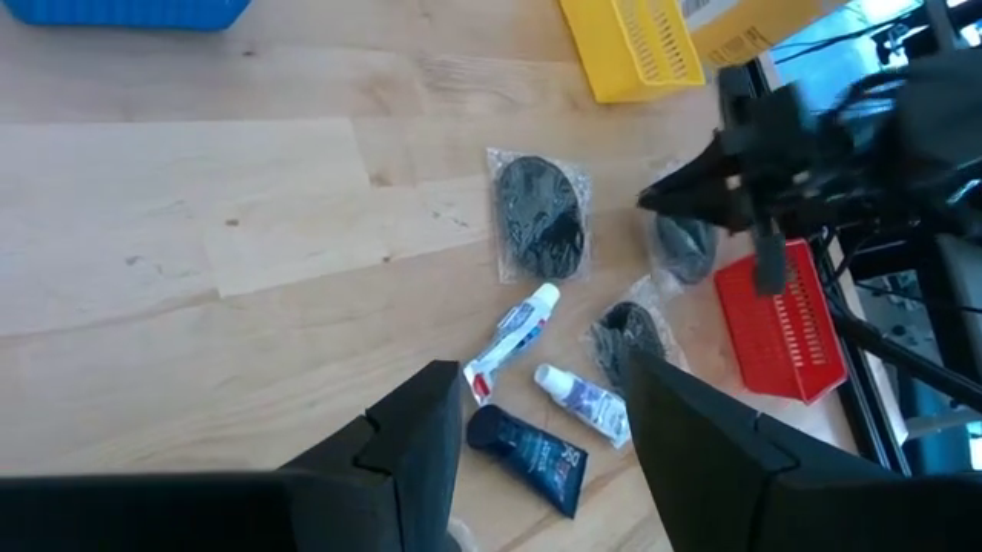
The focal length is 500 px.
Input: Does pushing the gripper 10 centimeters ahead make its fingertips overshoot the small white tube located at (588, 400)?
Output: No.
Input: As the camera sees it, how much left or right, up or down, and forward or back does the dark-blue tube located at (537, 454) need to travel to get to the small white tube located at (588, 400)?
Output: Right by 3.8 centimeters, up by 2.4 centimeters, forward by 3.9 centimeters.
